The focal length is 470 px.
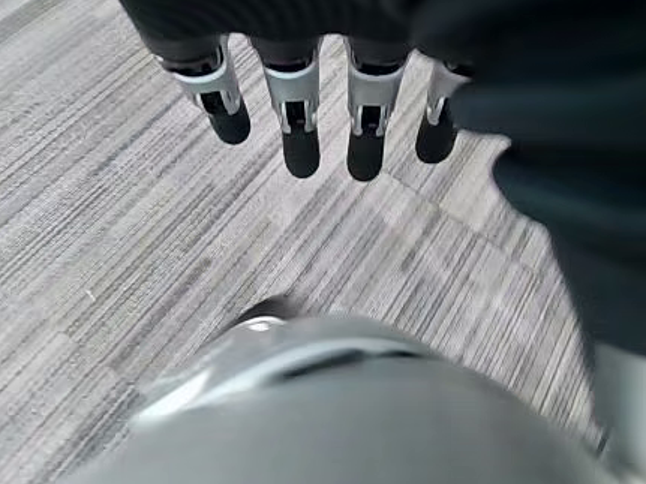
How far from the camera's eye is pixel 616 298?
0.229 ft

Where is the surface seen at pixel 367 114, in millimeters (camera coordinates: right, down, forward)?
(16, -44, 161)

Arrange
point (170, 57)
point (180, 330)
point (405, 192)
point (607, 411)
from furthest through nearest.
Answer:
point (405, 192) → point (180, 330) → point (607, 411) → point (170, 57)

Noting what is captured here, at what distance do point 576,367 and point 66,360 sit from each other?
0.616 m

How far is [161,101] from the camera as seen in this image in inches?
25.49

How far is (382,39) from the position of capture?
0.076 meters

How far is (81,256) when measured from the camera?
562 millimetres

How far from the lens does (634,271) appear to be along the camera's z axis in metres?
0.060

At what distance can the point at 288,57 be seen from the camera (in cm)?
10.4

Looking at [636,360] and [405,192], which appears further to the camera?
[405,192]

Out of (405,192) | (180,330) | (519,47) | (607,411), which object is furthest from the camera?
(405,192)

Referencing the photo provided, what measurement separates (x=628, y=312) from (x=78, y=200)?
615 mm

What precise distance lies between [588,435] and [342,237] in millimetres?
396

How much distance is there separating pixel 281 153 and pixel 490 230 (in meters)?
0.317

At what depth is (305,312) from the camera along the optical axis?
0.579 m

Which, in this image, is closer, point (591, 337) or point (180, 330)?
point (591, 337)

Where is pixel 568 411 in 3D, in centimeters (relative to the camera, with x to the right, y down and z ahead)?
(31.2, 21.5, 59.4)

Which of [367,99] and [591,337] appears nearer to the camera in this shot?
[591,337]

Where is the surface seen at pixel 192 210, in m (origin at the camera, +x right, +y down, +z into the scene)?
(-0.165, -0.040, 0.601)

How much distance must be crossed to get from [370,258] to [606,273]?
554 mm

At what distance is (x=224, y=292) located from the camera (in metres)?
0.571

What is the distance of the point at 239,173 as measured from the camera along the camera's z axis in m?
0.627

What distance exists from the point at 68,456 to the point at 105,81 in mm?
463
